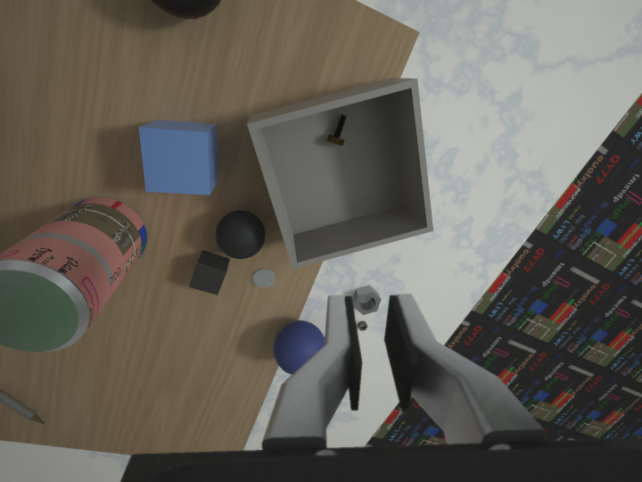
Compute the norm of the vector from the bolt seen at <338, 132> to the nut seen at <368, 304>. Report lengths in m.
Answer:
Around 0.184 m.
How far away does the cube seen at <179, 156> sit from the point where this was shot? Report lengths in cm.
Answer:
Around 25.5 cm.
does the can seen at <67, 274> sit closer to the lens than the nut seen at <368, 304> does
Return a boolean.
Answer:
True
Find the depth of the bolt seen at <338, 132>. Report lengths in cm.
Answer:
Around 29.4 cm.
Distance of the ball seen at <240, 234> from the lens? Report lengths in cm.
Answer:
Around 29.1 cm.
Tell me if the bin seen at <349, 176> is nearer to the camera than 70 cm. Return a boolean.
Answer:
True
